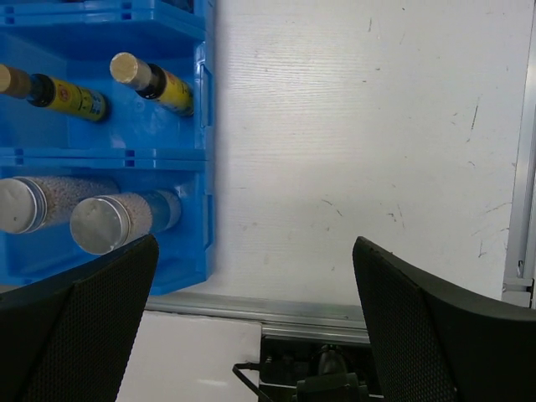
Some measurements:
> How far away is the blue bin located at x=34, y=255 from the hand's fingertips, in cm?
41 centimetres
